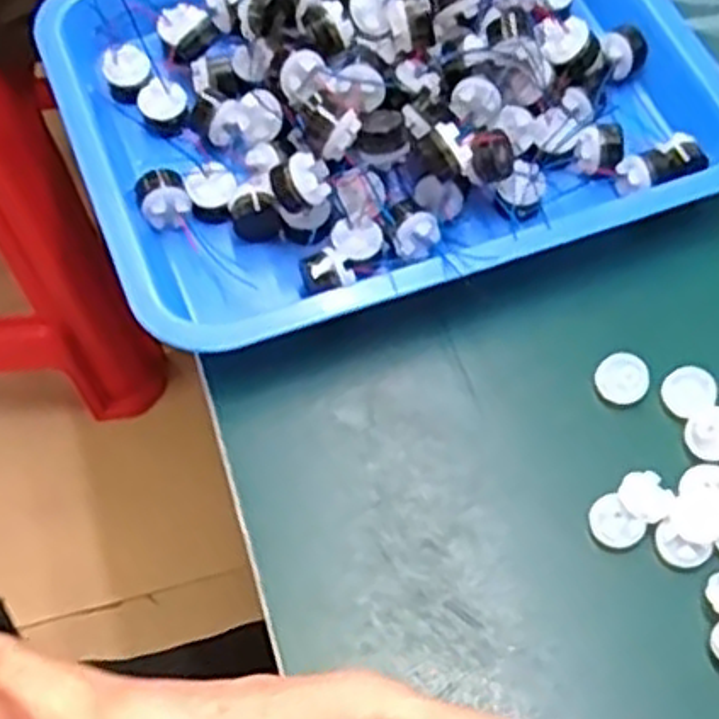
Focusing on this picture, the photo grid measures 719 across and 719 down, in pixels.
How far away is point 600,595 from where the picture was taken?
0.37 m

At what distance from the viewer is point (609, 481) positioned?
1.284 ft

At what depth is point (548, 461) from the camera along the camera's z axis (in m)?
0.40

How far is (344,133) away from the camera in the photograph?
426 millimetres

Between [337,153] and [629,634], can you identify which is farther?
[337,153]

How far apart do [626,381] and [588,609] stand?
9.8 cm

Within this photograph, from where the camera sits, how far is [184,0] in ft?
1.70

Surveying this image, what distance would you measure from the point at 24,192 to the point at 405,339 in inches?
27.05

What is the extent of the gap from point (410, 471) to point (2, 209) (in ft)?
2.48

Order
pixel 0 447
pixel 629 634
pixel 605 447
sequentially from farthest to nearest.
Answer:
pixel 0 447 → pixel 605 447 → pixel 629 634

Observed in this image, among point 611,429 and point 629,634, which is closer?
point 629,634

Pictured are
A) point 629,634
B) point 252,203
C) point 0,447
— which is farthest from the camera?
point 0,447

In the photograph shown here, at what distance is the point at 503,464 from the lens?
15.88 inches

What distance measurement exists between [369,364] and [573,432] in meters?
0.09

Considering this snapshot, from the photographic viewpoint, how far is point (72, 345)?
1.20m

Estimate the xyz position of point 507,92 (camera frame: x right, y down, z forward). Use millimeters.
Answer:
(67, -117, 465)

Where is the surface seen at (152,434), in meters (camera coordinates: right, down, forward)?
(-0.259, 0.097, 1.269)

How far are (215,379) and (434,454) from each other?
96 mm

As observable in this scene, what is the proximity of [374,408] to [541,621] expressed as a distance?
4.40 inches

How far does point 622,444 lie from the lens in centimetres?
40.3

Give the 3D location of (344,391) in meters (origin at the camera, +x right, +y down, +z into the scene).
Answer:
(-0.006, 0.015, 0.423)

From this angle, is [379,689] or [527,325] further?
[527,325]

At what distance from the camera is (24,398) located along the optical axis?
124.3 cm
